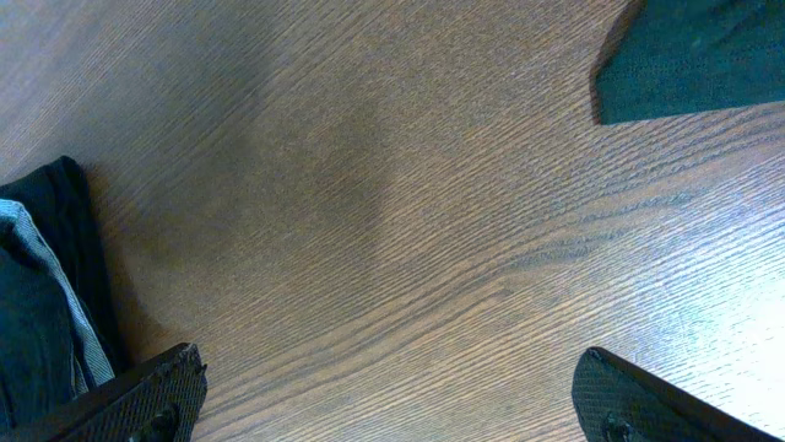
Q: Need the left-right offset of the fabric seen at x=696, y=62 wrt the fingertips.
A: Estimate: 0.142 m right.
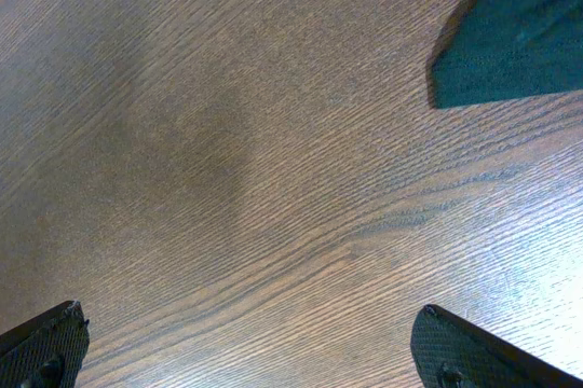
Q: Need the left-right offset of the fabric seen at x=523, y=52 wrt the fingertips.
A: Estimate: 0.142 m right.
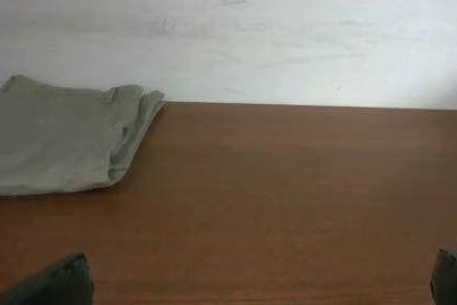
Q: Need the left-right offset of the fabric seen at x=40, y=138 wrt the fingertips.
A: Estimate: 0.284 m left.
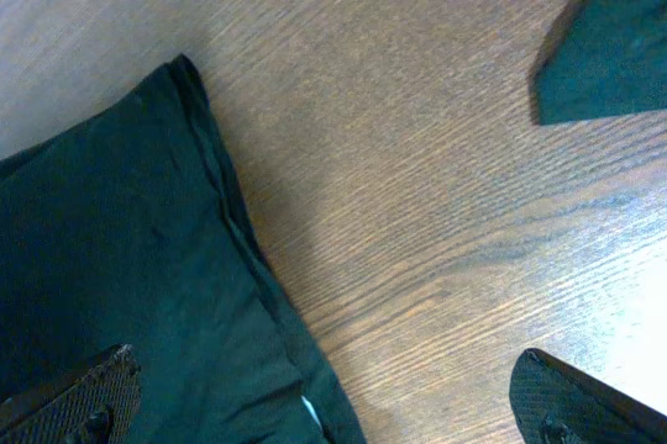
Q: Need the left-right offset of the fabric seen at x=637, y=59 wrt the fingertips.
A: Estimate: 0.143 m right.
